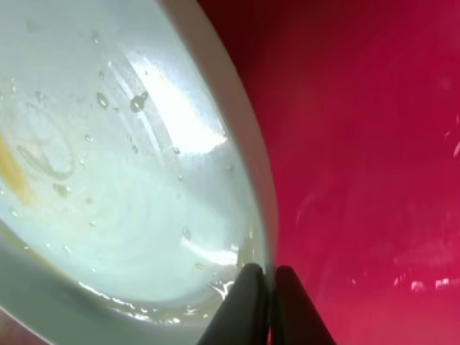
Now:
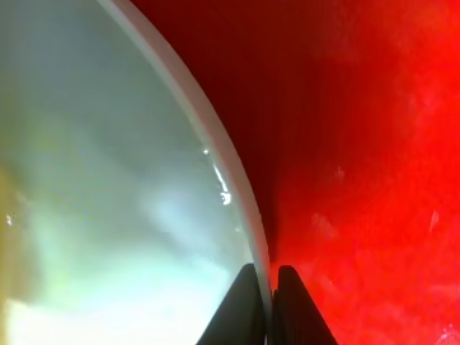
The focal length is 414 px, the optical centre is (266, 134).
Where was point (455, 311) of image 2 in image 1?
out of view
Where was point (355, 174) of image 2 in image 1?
out of view
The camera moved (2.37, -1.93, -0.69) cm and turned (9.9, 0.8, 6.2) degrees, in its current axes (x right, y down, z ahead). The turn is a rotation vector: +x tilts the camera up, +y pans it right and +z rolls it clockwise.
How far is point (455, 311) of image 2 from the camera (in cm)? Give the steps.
Match in image 1: out of view, so can't triangulate
Depth ≈ 9.6 cm
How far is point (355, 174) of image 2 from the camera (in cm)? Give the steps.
Match in image 1: out of view, so can't triangulate
Depth ≈ 9.1 cm
